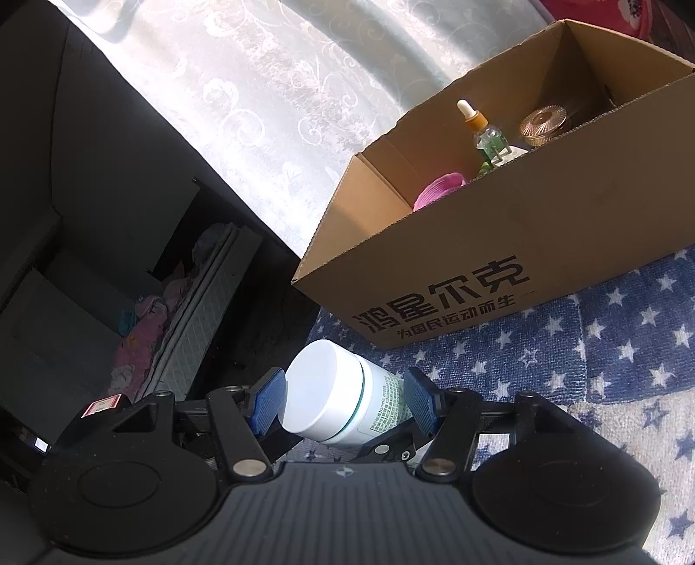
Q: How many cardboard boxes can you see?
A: There is one cardboard box.
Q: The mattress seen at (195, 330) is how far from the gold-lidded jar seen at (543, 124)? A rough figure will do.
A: 1.88m
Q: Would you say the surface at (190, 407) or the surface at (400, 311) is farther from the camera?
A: The surface at (400, 311)
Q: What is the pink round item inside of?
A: The pink round item is inside the open cardboard box.
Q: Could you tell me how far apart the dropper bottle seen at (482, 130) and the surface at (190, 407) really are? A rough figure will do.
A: 0.31m
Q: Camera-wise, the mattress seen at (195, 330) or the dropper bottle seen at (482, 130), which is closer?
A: The dropper bottle
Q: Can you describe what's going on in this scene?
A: A black gripper with blue pads is holding a white container with a white lid beside an open cardboard box. The box holds a few small items and rests on star-patterned fabric, with a pale patterned cloth behind it. A dim area with what looks like a bed is visible in the background on the left.
